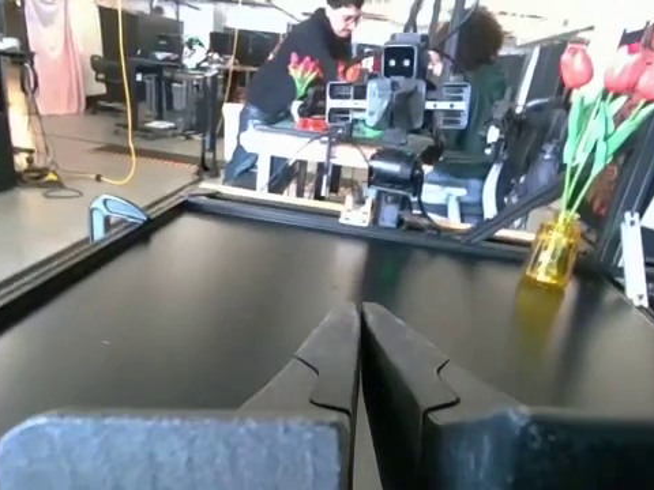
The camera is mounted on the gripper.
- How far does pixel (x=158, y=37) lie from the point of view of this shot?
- ~4.891 meters
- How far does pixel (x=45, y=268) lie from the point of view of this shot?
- ~0.495 meters
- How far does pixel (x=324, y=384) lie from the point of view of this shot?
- ~0.065 meters
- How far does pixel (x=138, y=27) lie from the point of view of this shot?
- ~4.889 meters
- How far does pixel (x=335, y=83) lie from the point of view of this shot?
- ~0.586 meters
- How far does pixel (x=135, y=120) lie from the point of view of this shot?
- ~5.301 meters
